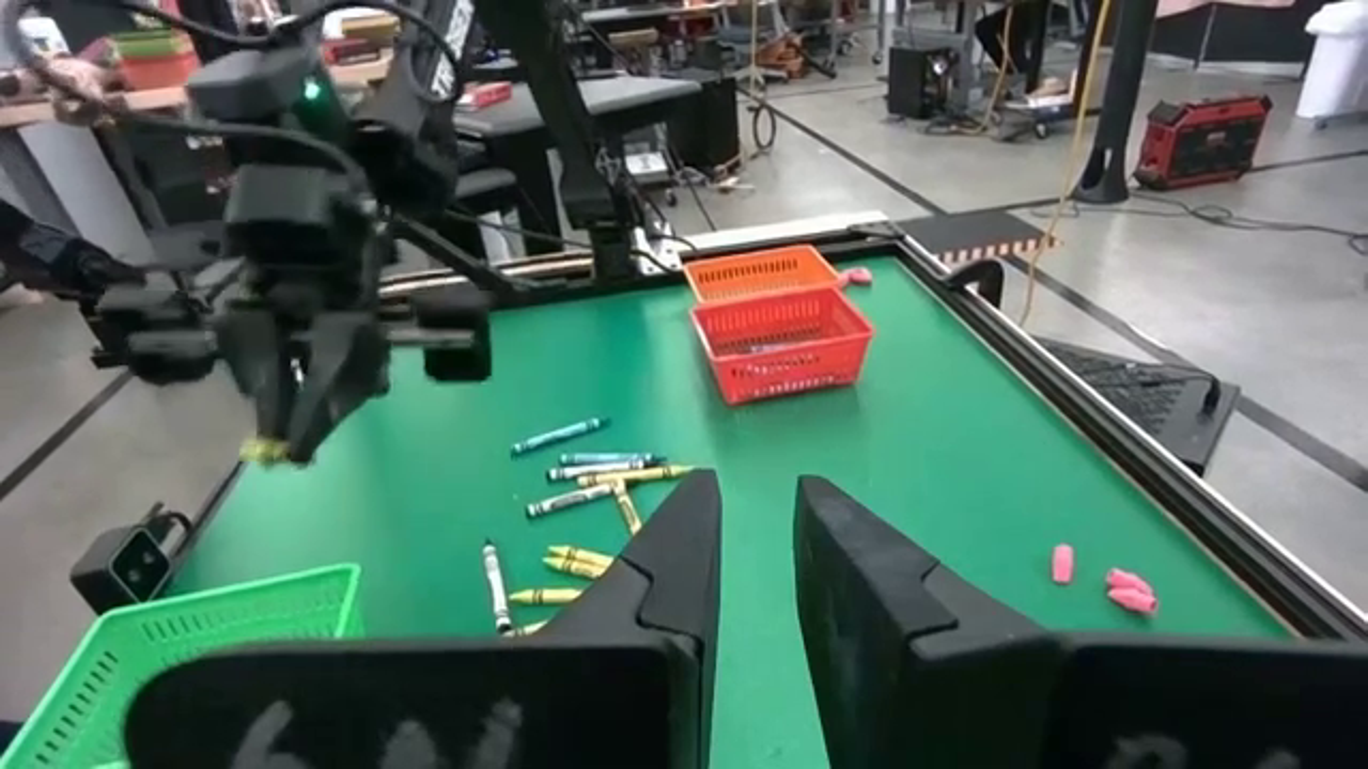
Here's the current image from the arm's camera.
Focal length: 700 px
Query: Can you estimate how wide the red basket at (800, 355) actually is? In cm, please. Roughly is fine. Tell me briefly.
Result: 16 cm wide.
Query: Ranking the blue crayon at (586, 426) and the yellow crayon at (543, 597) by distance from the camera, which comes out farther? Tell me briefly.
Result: Looks like the blue crayon.
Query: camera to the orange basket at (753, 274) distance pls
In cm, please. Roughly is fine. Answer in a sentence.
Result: It's roughly 82 cm from the lens.
